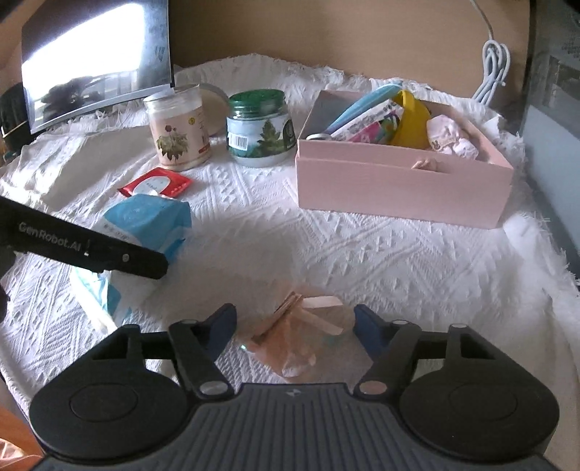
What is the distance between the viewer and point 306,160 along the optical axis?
20.6 cm

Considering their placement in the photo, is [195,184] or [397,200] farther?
[195,184]

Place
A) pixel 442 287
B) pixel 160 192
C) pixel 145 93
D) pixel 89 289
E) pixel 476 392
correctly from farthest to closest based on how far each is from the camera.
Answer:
pixel 145 93 > pixel 160 192 > pixel 442 287 > pixel 89 289 > pixel 476 392

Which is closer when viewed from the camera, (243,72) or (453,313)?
(453,313)

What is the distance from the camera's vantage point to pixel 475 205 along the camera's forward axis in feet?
0.652

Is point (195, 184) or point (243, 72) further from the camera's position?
point (243, 72)

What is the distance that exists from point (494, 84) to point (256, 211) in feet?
1.269

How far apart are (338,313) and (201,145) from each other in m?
0.265

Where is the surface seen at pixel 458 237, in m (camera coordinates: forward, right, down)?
(0.206, 0.145, -0.006)

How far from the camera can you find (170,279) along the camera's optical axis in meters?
0.186

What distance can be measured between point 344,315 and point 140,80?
474mm

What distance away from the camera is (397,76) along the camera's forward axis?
353 millimetres

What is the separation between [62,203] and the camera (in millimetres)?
284

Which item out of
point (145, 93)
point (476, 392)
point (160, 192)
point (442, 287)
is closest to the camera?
point (476, 392)

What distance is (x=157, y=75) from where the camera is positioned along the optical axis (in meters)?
0.331

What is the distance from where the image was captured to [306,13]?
32.1 cm

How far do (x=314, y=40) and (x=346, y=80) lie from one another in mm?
90

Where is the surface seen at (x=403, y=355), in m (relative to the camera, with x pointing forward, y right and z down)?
(0.067, 0.031, 0.031)

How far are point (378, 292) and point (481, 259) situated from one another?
0.335 feet

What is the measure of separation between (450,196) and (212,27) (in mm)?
491

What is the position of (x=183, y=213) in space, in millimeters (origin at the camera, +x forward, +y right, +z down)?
(192, -83, -23)

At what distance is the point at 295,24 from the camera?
33.8 cm

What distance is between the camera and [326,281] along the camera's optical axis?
180 mm
